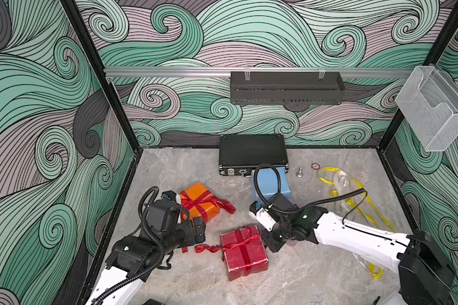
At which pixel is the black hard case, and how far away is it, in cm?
(245, 154), 116.1 cm
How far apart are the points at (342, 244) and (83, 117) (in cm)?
90.5
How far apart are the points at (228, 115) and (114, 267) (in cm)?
81.9
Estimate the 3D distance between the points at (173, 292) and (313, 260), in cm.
47.3
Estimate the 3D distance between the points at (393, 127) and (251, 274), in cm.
89.2
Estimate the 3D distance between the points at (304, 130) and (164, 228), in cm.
85.1
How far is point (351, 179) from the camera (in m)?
1.104
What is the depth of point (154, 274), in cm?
85.9
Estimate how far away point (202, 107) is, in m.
1.118
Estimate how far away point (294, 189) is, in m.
1.084
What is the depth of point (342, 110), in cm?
113.0
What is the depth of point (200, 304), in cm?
79.9
